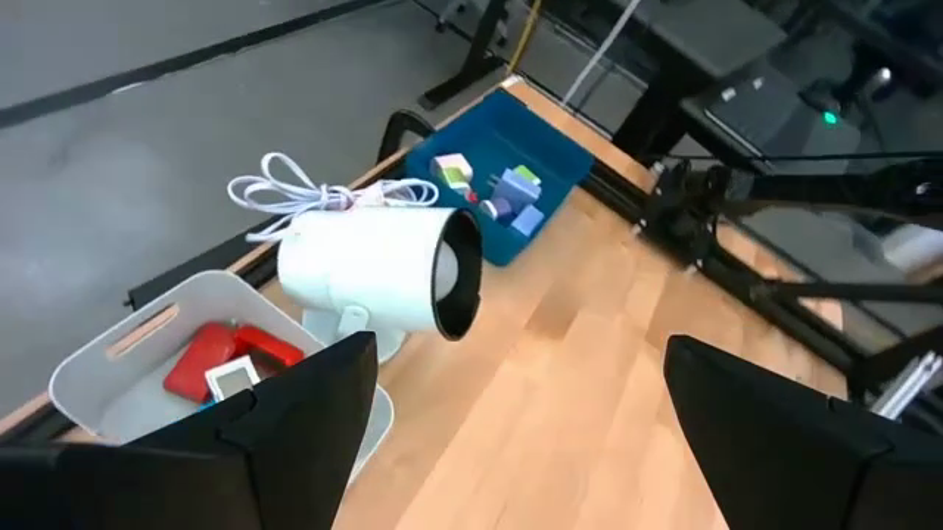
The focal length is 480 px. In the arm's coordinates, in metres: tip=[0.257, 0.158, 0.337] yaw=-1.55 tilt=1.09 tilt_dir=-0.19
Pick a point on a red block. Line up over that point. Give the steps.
Red block: at (211, 352)
Going straight down, the gripper lands: below the picture
Offset right in the picture: about -0.124 m
Offset up in the picture: about 0.150 m
Picture right, in the arm's axes = (cos(yaw), sin(yaw)) = (cos(-1.55), sin(-1.55)) = (0.021, -1.000)
Picture up, in the arm's axes = (-sin(yaw), cos(yaw)) = (1.000, 0.021)
Move = offset right * picture right + offset up * picture up = -0.124 * (0.021, -1.000) + 0.150 * (1.000, 0.021) = (0.147, 0.127) m
Goal = tip + move = (0.257, 0.158) + (0.147, 0.127) = (0.404, 0.285) m
Length of the move = sqrt(0.147^2 + 0.127^2) = 0.194 m
Lined up to begin with (within 0.02 m)? 0.194 >= 0.02, so no
